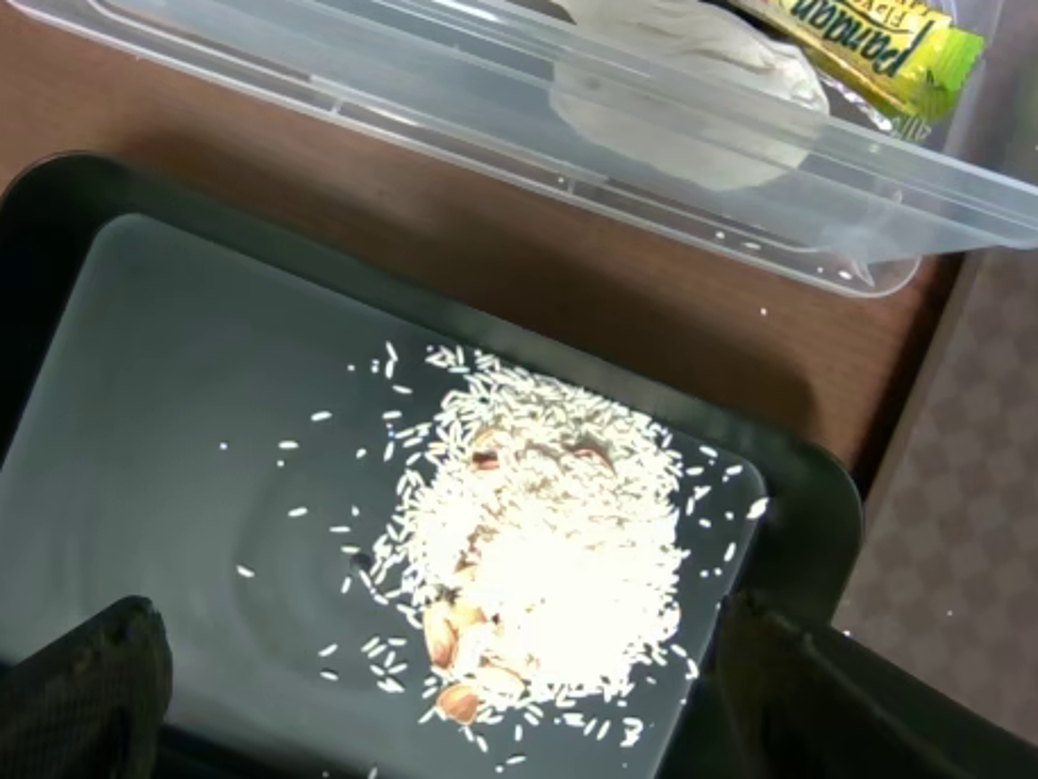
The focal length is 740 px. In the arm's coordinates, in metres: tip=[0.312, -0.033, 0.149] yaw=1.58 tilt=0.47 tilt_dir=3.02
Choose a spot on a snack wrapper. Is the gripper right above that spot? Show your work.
Snack wrapper: pixel (873, 32)
Spot straight below the gripper: (402, 475)
Offset right in the picture ≈ 0.152 m
Offset up in the picture ≈ 0.149 m
Picture right, in the arm's axes = (cos(yaw), sin(yaw)) = (cos(1.58), sin(1.58)) = (-0.009, 1.000)
Picture up, in the arm's axes = (-sin(yaw), cos(yaw)) = (-1.000, -0.009)
Move = offset right · picture right + offset up · picture up = 0.152 · (-0.009, 1.000) + 0.149 · (-1.000, -0.009) = (-0.150, 0.151) m
Goal = tip + move = (0.312, -0.033) + (-0.150, 0.151) = (0.162, 0.118) m
Length of the move = √((-0.150)² + 0.151²) = 0.213 m
Lined up (within 0.02 m)? 0.213 ≥ 0.02, so no
